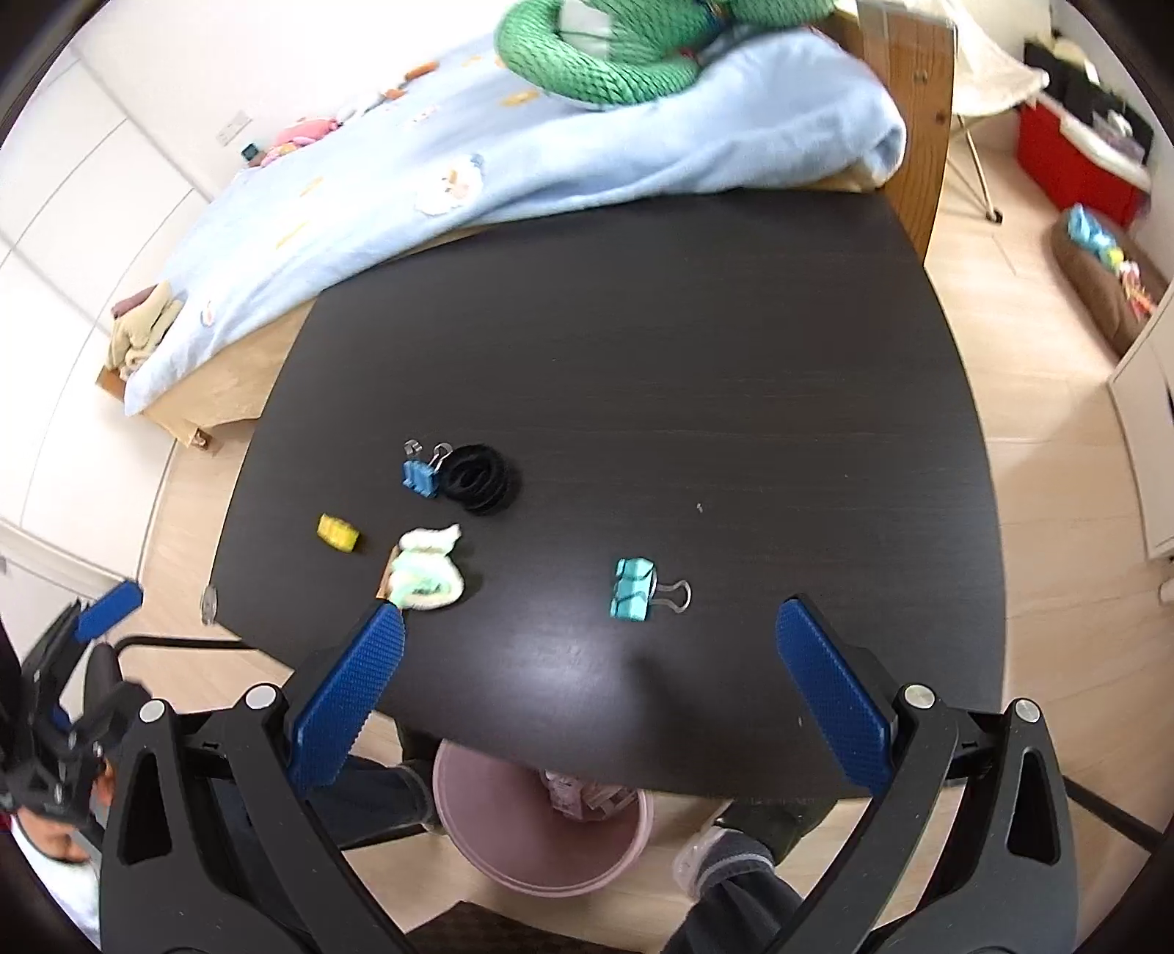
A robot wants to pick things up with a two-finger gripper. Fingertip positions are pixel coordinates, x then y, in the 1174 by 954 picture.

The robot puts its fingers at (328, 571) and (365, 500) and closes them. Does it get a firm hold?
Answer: Yes

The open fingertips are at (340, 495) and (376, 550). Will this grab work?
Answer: No

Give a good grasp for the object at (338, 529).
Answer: [[334, 560], [356, 511]]

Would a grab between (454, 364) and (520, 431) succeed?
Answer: No

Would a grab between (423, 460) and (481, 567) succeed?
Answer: No

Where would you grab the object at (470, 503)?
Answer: [[432, 509], [532, 448]]

